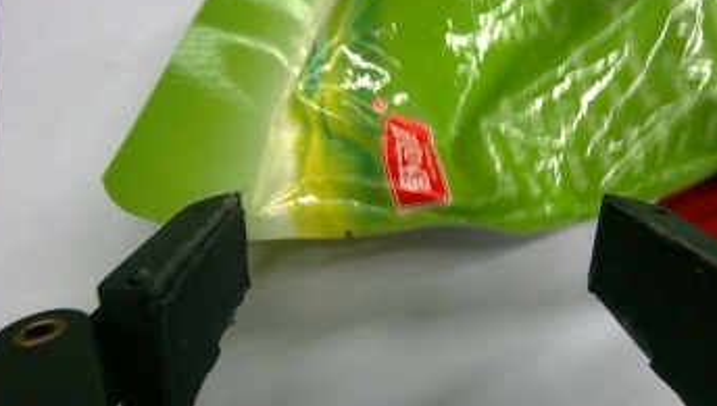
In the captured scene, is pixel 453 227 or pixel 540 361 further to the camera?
pixel 453 227

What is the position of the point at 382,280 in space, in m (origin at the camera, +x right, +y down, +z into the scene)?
(0.008, 0.024, 0.141)

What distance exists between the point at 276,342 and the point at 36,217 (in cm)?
9.0

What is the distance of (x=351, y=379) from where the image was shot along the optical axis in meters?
0.123

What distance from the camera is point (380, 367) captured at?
124 millimetres

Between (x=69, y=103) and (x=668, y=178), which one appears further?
(x=69, y=103)

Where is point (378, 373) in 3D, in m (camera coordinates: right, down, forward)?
(0.006, 0.046, 0.123)

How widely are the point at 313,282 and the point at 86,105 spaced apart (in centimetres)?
12.0

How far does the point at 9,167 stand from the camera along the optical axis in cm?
16.3

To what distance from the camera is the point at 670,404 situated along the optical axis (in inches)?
4.71

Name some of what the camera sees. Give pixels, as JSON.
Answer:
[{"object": "green bag", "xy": [480, 96]}]

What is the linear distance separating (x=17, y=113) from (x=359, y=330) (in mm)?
157

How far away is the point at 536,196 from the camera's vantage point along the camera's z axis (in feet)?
0.439

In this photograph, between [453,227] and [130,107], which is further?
[130,107]

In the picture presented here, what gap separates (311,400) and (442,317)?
43 millimetres

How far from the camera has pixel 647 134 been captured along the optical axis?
0.137m

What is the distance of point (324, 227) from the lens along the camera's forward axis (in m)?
0.129

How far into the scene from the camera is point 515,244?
149 millimetres
